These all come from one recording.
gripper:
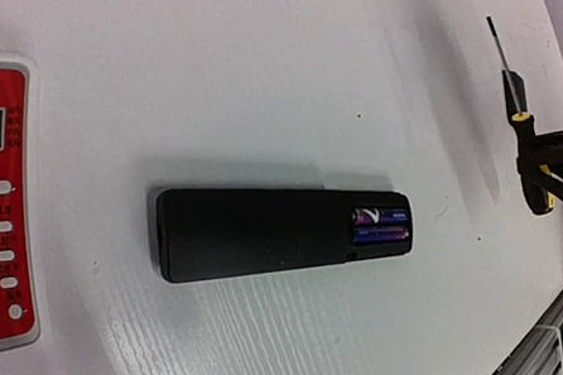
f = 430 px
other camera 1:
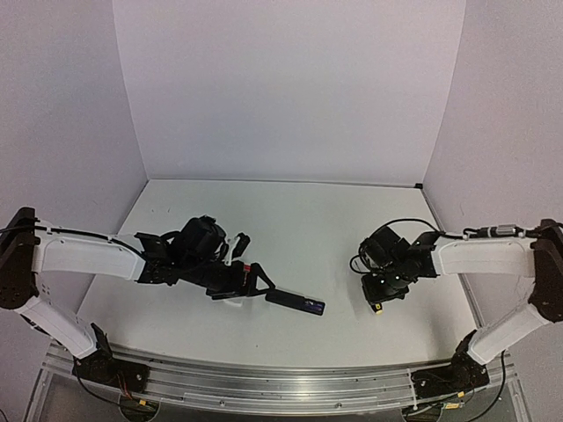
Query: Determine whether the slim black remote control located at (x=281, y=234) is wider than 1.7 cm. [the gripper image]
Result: Yep
